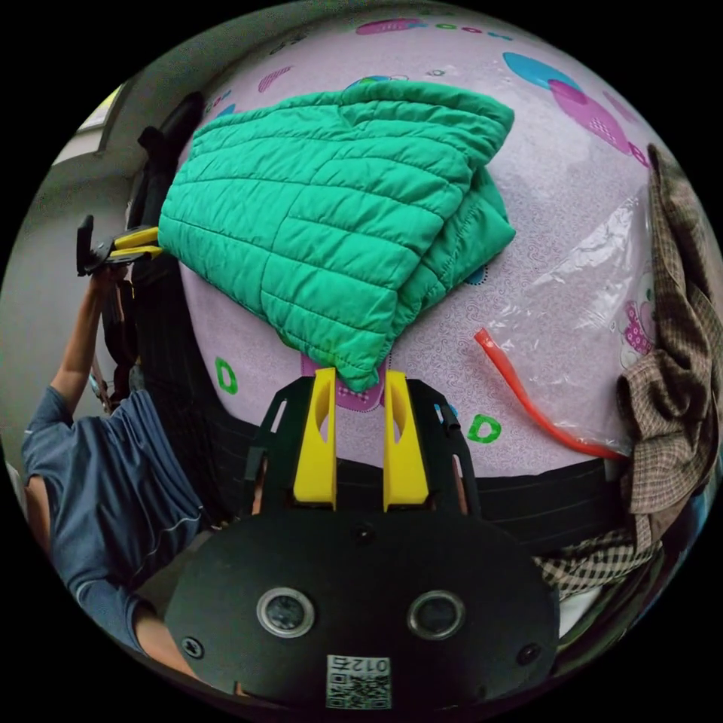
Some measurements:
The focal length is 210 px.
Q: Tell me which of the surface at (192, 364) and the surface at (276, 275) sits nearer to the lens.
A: the surface at (276, 275)
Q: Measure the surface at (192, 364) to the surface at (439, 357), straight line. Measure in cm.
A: 43.2 centimeters
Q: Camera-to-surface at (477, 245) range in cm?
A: 11.9 centimeters
